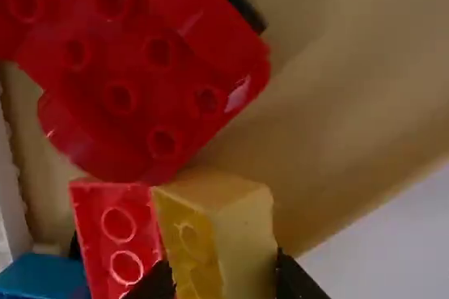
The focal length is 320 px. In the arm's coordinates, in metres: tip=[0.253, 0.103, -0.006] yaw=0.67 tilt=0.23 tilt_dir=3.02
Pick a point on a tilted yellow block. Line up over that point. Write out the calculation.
Tilted yellow block: pixel (248, 254)
Spot straight below the gripper: (224, 274)
Gap right in the picture ≈ 0.008 m
Gap up in the picture ≈ 0.013 m
Picture right, in the arm's axes = (cos(yaw), sin(yaw)) = (cos(0.67), sin(0.67)) = (0.784, 0.621)
Picture up, in the arm's axes = (-sin(yaw), cos(yaw)) = (-0.621, 0.784)
Move = gap right * picture right + gap up * picture up = 0.008 * (0.784, 0.621) + 0.013 * (-0.621, 0.784) = (-0.002, 0.015) m
Goal = tip + move = (0.253, 0.103) + (-0.002, 0.015) = (0.251, 0.118) m
Length of the move = sqrt((-0.002)^2 + 0.015^2) = 0.015 m
Lined up already (within 0.02 m)? 0.015 < 0.02, so yes
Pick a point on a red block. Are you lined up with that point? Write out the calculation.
Red block: pixel (118, 245)
Spot straight below the gripper: (224, 274)
Gap right in the picture ≈ -0.035 m
Gap up in the picture ≈ 0.006 m
Picture right, in the arm's axes = (cos(yaw), sin(yaw)) = (cos(0.67), sin(0.67)) = (0.784, 0.621)
Picture up, in the arm's axes = (-sin(yaw), cos(yaw)) = (-0.621, 0.784)
Move = gap right * picture right + gap up * picture up = -0.035 * (0.784, 0.621) + 0.006 * (-0.621, 0.784) = (-0.031, -0.017) m
Goal = tip + move = (0.253, 0.103) + (-0.031, -0.017) = (0.222, 0.086) m
Length of the move = sqrt((-0.031)^2 + (-0.017)^2) = 0.035 m
Lined up (within 0.02 m)? 0.035 >= 0.02, so no
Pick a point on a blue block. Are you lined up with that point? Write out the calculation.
Blue block: pixel (38, 295)
Spot straight below the gripper: (224, 274)
Gap right in the picture ≈ -0.062 m
Gap up in the picture ≈ -0.012 m
Picture right, in the arm's axes = (cos(yaw), sin(yaw)) = (cos(0.67), sin(0.67)) = (0.784, 0.621)
Picture up, in the arm's axes = (-sin(yaw), cos(yaw)) = (-0.621, 0.784)
Move = gap right * picture right + gap up * picture up = -0.062 * (0.784, 0.621) + (-0.012) * (-0.621, 0.784) = (-0.041, -0.048) m
Goal = tip + move = (0.253, 0.103) + (-0.041, -0.048) = (0.212, 0.055) m
Length of the move = sqrt((-0.041)^2 + (-0.048)^2) = 0.063 m
Lined up (within 0.02 m)? 0.063 >= 0.02, so no
